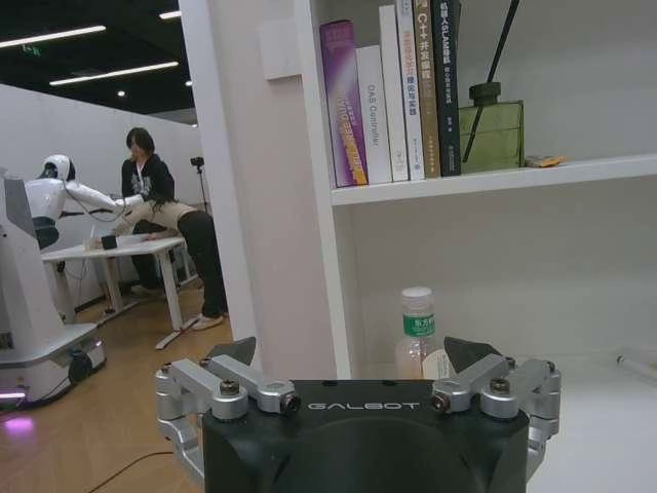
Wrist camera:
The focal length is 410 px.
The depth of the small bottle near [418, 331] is 0.52 m.
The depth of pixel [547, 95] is 0.65 m.
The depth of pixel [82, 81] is 5.65 m.
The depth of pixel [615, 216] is 0.67 m.
